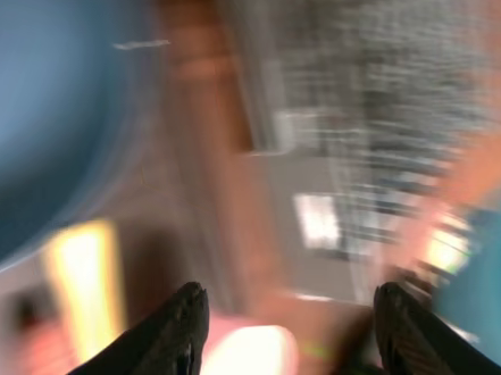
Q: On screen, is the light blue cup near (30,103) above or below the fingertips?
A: above
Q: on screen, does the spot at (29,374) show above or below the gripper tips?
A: below
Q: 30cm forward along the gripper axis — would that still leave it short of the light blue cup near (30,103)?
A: no
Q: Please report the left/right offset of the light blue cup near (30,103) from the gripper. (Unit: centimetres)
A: left 14.0cm
